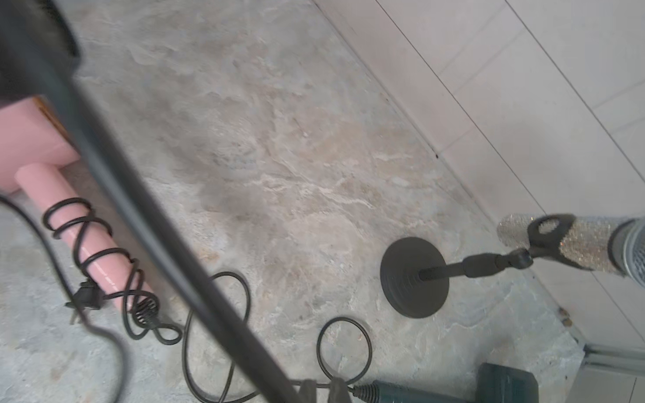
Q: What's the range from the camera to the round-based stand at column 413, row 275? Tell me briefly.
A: The depth is 43.3 cm.
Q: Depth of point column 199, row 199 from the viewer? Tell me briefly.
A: Depth: 38.3 cm.
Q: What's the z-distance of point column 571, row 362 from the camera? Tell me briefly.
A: 51.0 cm, roughly.
